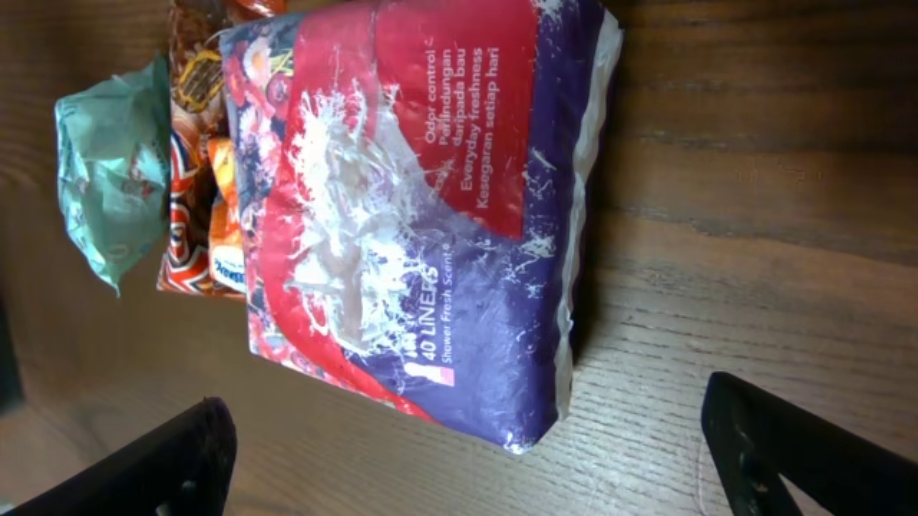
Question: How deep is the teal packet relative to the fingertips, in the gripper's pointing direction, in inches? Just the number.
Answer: 6.0

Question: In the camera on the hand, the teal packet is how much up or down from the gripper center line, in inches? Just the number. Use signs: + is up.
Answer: +1.6

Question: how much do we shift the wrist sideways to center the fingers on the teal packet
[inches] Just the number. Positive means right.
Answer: -6.4

